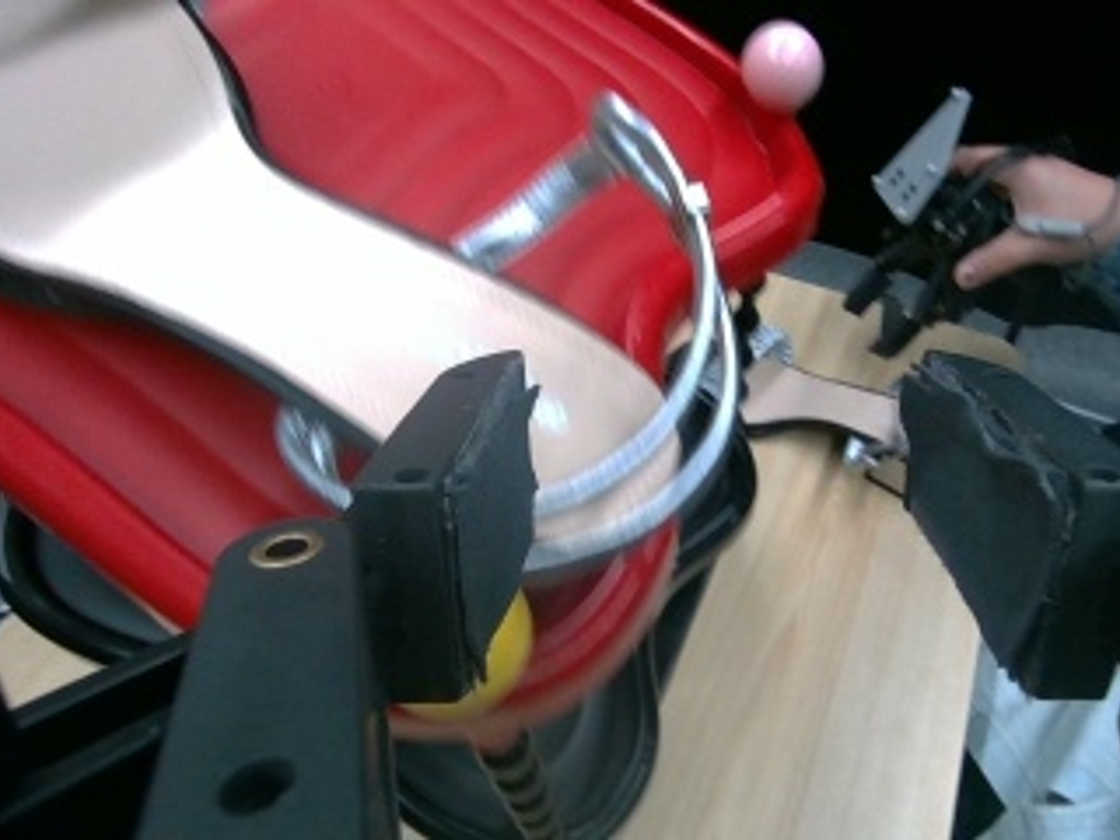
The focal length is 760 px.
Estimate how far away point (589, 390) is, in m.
0.161
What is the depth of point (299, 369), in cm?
14.0
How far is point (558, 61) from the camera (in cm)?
27.6
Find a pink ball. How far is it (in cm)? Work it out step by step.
Location: (778, 54)
Opposite edges: (743, 68), (820, 68)
Size in the image = 820 − 743 = 77 px
Physical size ≈ 2.9 cm
Depth = focal length × physical size ÷ size in the image = 760 × 2.9 ÷ 77 = 28.6 cm
